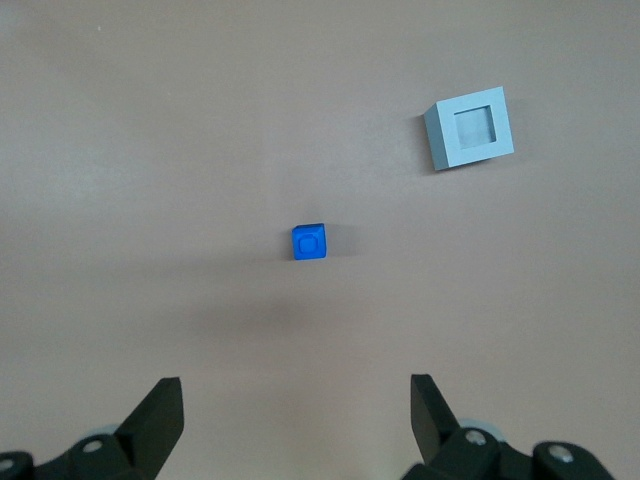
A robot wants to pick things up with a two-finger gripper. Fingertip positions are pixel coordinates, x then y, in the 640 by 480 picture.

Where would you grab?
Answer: [[288, 244], [331, 239]]

